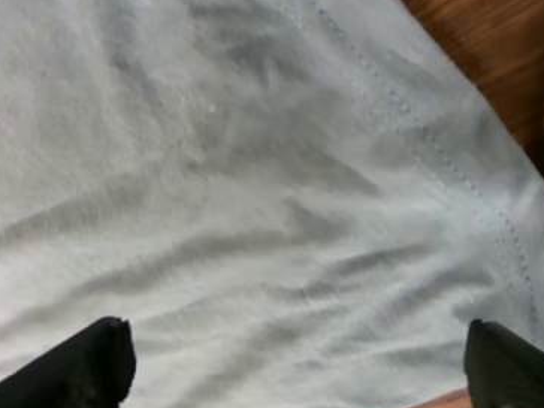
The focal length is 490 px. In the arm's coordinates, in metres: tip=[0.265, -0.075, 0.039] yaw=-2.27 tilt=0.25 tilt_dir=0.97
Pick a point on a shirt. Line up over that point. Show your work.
Shirt: pixel (199, 166)
Spot straight below the gripper: (344, 209)
Gap right in the picture: about -0.045 m
Gap up in the picture: about 0.007 m
Picture right, in the arm's axes = (cos(yaw), sin(yaw)) = (cos(-2.27), sin(-2.27)) = (-0.644, -0.765)
Picture up, in the arm's axes = (-sin(yaw), cos(yaw)) = (0.765, -0.644)
Move = gap right * picture right + gap up * picture up = -0.045 * (-0.644, -0.765) + 0.007 * (0.765, -0.644) = (0.034, 0.030) m
New position = tip + move = (0.265, -0.075) + (0.034, 0.030) = (0.299, -0.045) m
Length of the move = sqrt(0.034^2 + 0.030^2) = 0.045 m
Already lined up (within 0.02 m)? 0.045 >= 0.02, so no
